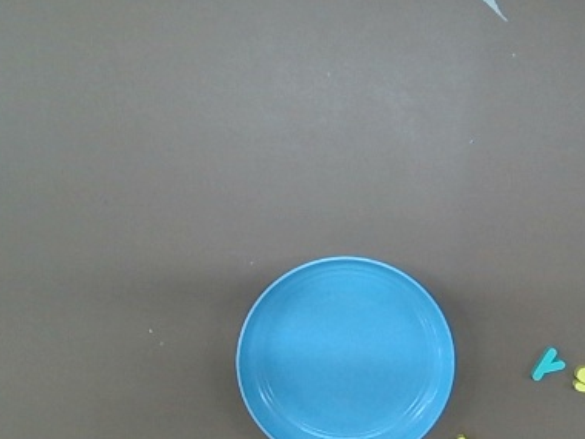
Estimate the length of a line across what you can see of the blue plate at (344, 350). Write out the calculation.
Real size ≈ 19.6 cm
Opposite edges: (237, 362), (453, 362)
Apparent size = 453 - 237 = 216 px
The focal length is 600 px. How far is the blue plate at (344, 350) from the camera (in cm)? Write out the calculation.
Depth = focal length · real size / apparent size = 600 · 19.6 / 216 = 54.4 cm
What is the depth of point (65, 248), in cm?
55.1
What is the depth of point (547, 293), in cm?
55.8
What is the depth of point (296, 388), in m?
0.562
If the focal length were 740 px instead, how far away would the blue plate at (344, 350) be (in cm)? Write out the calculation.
Depth = focal length · real size / apparent size = 740 · 19.6 / 216 = 67.1 cm
